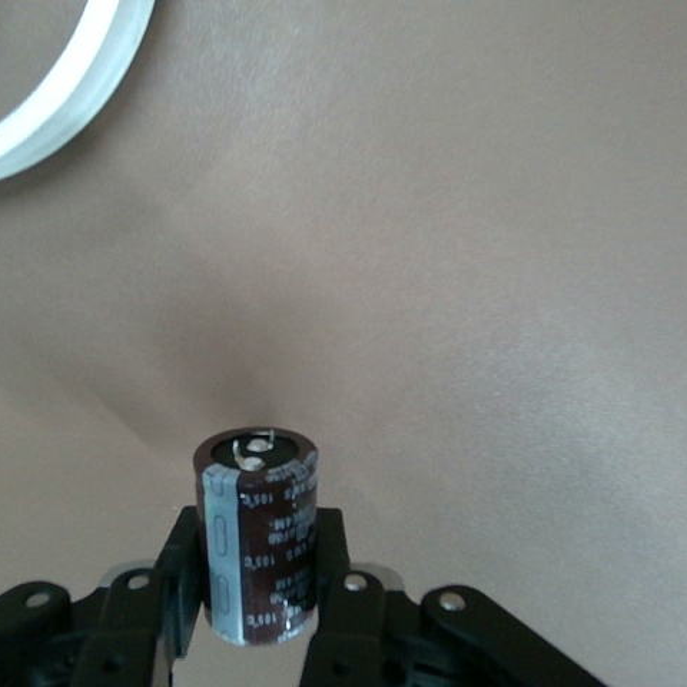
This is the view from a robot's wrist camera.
A grasp on the dark brown electrolytic capacitor at (259, 527) requires a jaw opening of about twenty-seven millimetres.
Measured end to end, the dark brown electrolytic capacitor at (259, 527) is approximately fifty-two millimetres.
